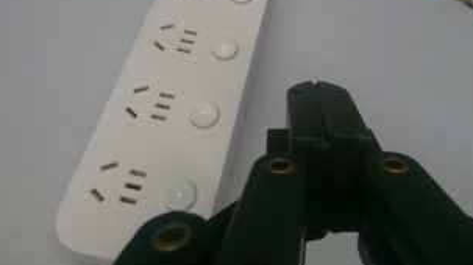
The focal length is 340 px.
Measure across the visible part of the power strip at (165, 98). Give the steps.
True size ~ 7.3 cm
Edge pixels: (118, 77), (238, 131)
Apparent size = sqrt((238 - 118)**2 + (131 - 77)**2) = 132 px
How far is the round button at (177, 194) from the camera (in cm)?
16.5
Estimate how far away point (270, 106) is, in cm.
22.2
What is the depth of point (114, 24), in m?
0.236
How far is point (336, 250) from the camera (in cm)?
18.8
